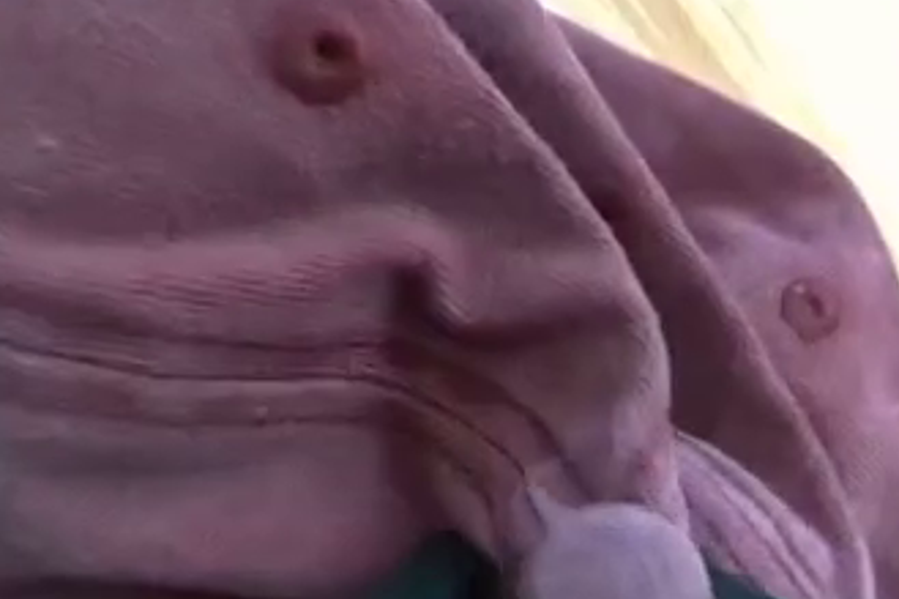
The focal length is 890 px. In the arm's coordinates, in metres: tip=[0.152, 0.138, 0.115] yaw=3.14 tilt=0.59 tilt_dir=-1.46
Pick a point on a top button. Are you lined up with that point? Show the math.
Top button: pixel (610, 597)
Spot straight below the gripper: (561, 563)
Error right in the image ≈ 0.003 m
Error up in the image ≈ -0.005 m
Image right, in the arm's axes = (cos(yaw), sin(yaw)) = (cos(3.14), sin(3.14)) = (-1.000, 0.002)
Image up, in the arm's axes = (-sin(yaw), cos(yaw)) = (-0.002, -1.000)
Move = error right · image right + error up · image up = 0.003 · (-1.000, 0.002) + (-0.005) · (-0.002, -1.000) = (-0.003, 0.005) m
Target = tip + move = (0.152, 0.138) + (-0.003, 0.005) = (0.149, 0.143) m
Distance to move = √((-0.003)² + 0.005²) = 0.006 m
Lined up (within 0.02 m)? 0.006 < 0.02, so yes
